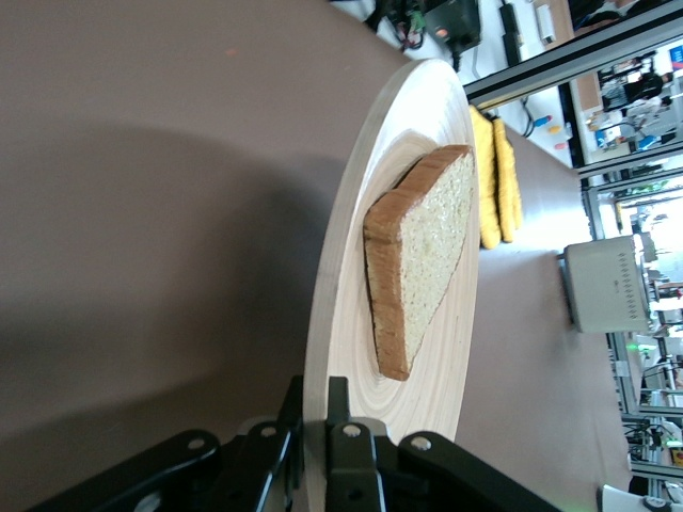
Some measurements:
Looking at pixel (256, 142) and pixel (410, 250), the camera sits closer to pixel (410, 250).
The Euclidean distance from pixel (401, 182) to pixel (187, 36) measures 0.178 meters.
The real-world distance between pixel (256, 142) and pixel (137, 315) is approximately 0.154 meters.
Between pixel (137, 315) and pixel (37, 404), the more distant from the lens is pixel (137, 315).
Measured from the camera, the farther of pixel (401, 182) and pixel (187, 36) is pixel (187, 36).
The distance from the camera to pixel (460, 482) is 0.095 meters.
